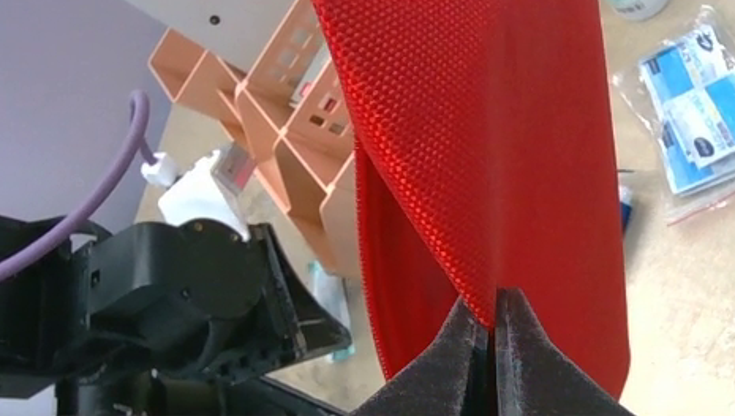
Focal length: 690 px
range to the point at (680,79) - 40.3 centimetres
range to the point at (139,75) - 85.9 centimetres
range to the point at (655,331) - 38.6 centimetres
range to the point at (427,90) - 10.9 centimetres
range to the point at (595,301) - 17.7 centimetres
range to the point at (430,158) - 10.9 centimetres
